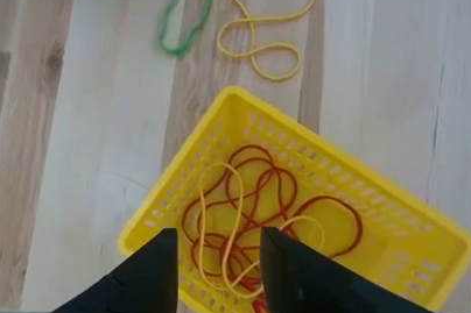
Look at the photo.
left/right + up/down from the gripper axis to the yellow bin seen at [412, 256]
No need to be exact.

Right: 12 centimetres / down: 6 centimetres.

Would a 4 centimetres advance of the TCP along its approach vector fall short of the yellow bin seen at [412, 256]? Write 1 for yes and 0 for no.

1

